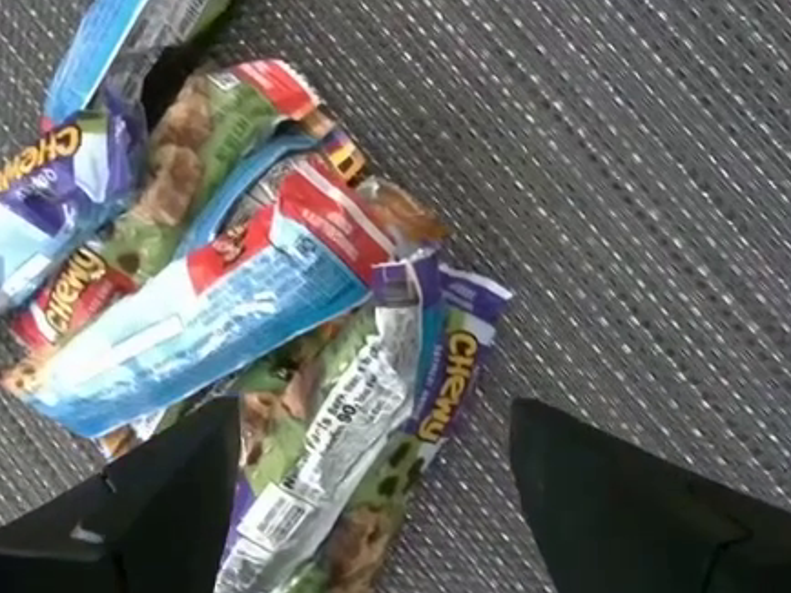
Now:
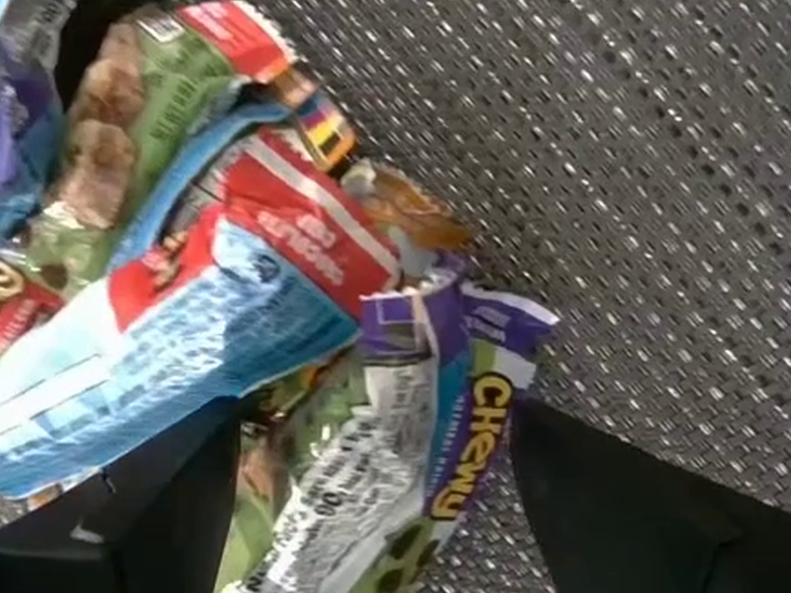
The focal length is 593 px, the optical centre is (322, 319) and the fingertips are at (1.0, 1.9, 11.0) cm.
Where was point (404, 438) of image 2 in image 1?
[400, 361]
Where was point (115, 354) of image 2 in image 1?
[192, 312]
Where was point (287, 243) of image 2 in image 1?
[321, 230]
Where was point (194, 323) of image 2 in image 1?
[254, 286]
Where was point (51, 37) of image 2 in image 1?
[137, 83]
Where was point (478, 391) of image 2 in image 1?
[452, 343]
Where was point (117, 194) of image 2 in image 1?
[185, 200]
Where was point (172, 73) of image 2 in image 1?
[231, 112]
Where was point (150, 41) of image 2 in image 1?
[215, 89]
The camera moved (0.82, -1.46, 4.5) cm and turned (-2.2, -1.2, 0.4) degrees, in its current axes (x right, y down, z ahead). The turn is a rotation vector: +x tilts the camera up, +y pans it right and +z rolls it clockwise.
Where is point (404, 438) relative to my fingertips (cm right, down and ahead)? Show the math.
Match in image 1: (400, 361)
Lens distortion: small
Without the rotation = (400, 361) rotated by (2.2, 1.2, -0.4) degrees = (413, 338)
Parallax in y = 338 - 438 = -100 px
Pixels from centre = 338 - 319 = 19 px
Depth = (focal length * move down - pixels from centre * move ahead) / parallax = (593 * (-1.46) - 19 * 4.5) / (-100) = (-865.78 - 85.5) / (-100) = -951.28 / (-100) = 9.5 cm
Right of the camera = (x - centre x) * depth / focal length = (404 - 322) * 9.5 / 593 = 1.3 cm
Down from the camera = (y - centre y) * depth / focal length = (438 - 319) * 9.5 / 593 = 1.9 cm
Offset = (right, down, depth) - fingertips = (1.3, 1.9, 9.5) - (1.0, 1.9, 11.0) = (0.3, 0.0, -1.5) cm
Would the fingertips close on that exact spot? yes
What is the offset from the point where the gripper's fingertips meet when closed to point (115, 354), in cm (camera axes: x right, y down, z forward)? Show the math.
Match in image 1: (192, 312)
Lens distortion: small
Without the rotation = (192, 312) rotated by (2.2, 1.2, -0.4) degrees = (205, 290)
Parallax in x = 205 - 115 = 90 px
Pixels from centre = 205 - 322 = -117 px
Depth = (focal length * move right - pixels from centre * move ahead) / parallax = (593 * 0.82 - (-117) * 4.5) / 90 = (486.26 - (-526.5)) / 90 = 1012.76 / 90 = 11.3 cm
Right of the camera = (x - centre x) * depth / focal length = (115 - 322) * 11.3 / 593 = -3.9 cm
Down from the camera = (y - centre y) * depth / focal length = (354 - 319) * 11.3 / 593 = 0.7 cm
Offset = (right, down, depth) - fingertips = (-3.9, 0.7, 11.3) - (1.0, 1.9, 11.0) = (-4.9, -1.2, 0.3) cm
Would the fingertips close on that exact spot? maybe
